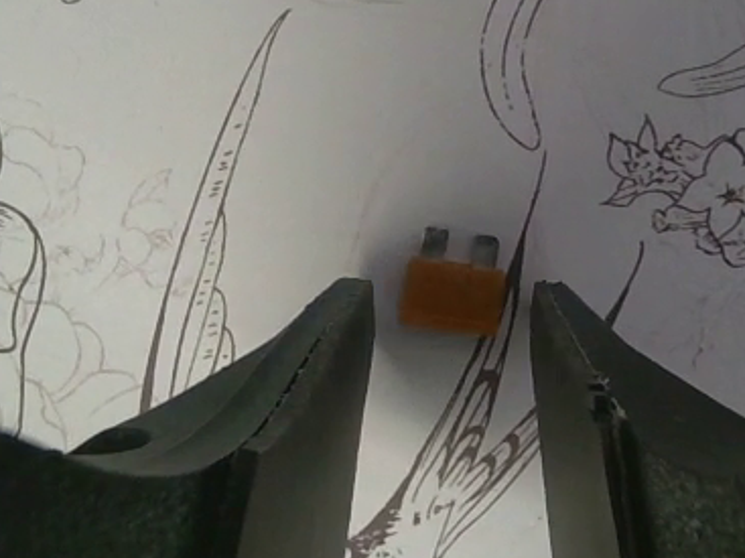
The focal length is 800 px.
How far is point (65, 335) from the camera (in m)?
0.156
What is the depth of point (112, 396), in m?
0.160
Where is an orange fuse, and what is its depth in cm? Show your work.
Position in the image: (449, 295)
Opposite edges: (406, 274), (504, 289)
Apparent size = sqrt((504 - 406)^2 + (289 - 274)^2) = 99 px
True size ≈ 1.9 cm
Distance = focal length * true size / apparent size = 800 * 1.9 / 99 = 15.4 cm
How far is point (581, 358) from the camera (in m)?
0.103
